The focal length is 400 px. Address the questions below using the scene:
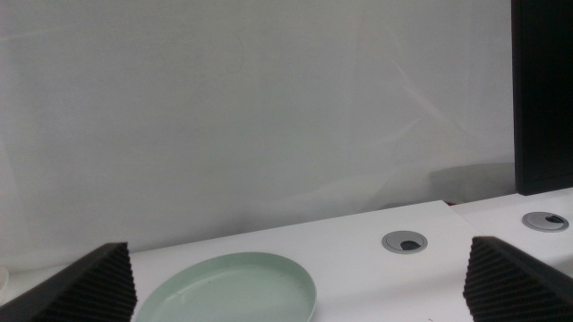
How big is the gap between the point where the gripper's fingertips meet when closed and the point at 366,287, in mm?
356

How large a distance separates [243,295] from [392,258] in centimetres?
18.6

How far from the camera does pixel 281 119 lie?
1.915 feet

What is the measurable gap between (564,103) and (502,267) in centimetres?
39.2

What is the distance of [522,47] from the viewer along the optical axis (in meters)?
0.383

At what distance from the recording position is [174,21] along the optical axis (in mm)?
519

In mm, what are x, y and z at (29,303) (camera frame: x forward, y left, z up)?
(84, 52, -29)

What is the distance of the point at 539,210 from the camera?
597 mm

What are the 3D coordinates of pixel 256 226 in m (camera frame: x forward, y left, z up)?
(0.628, 0.037, -0.099)

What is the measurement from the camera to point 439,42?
1.986 ft

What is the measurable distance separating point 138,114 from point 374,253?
0.359 meters

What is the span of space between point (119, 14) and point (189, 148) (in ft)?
0.627

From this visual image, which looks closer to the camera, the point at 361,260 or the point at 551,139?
the point at 551,139

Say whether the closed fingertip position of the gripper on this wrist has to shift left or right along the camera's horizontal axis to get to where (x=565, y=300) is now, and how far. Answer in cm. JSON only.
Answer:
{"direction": "right", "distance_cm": 5.0}

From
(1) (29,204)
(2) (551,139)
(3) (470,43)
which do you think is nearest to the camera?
(2) (551,139)

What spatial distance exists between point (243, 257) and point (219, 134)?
178mm

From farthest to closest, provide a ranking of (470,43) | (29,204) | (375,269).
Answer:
(470,43)
(29,204)
(375,269)

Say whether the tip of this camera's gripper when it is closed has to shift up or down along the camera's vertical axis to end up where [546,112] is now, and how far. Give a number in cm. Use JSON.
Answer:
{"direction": "up", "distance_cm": 8.3}

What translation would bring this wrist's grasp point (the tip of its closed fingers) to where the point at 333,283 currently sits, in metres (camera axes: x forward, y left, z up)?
(0.341, -0.053, -0.105)

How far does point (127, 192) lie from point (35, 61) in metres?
0.202

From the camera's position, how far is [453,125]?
652 millimetres

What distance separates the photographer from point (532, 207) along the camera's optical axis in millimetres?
613

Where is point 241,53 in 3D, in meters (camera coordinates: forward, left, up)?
(0.545, 0.053, 0.148)

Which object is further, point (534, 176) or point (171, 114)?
point (171, 114)

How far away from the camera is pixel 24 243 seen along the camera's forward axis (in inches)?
22.23

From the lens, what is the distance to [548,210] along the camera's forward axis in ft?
1.948

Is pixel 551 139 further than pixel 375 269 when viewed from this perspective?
No
